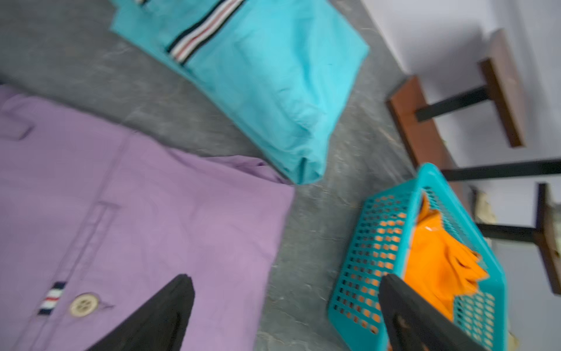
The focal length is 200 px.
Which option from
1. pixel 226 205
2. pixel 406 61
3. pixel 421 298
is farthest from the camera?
pixel 406 61

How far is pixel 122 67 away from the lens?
18.9 cm

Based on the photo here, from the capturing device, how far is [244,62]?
0.22m

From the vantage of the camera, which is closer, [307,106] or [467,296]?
[307,106]

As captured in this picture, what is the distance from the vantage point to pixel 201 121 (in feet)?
0.73

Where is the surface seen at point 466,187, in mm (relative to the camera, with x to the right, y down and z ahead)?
(588, 44, 619)

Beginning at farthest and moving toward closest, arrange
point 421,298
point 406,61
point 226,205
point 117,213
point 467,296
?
point 406,61 → point 467,296 → point 226,205 → point 117,213 → point 421,298

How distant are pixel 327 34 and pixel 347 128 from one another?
0.465 feet

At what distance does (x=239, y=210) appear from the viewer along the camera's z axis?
0.23 m

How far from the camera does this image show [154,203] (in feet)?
0.62

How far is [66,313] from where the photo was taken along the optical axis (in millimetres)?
152

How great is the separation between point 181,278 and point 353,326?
9.36 inches

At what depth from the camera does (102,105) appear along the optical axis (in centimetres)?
17.9

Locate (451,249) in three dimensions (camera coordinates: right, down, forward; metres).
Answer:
(0.298, 0.126, 0.342)

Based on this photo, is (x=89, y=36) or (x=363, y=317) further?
(x=363, y=317)

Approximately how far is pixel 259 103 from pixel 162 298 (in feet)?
0.64

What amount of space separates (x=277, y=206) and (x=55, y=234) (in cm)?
20.0

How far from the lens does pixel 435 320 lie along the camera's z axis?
0.207 feet

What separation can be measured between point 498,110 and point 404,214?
9.15 inches

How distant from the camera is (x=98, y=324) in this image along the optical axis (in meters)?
0.16

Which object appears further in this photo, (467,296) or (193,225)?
(467,296)

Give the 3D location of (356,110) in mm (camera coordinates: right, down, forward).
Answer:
(142, -109, 369)

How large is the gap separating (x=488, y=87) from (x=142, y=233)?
49.3 cm
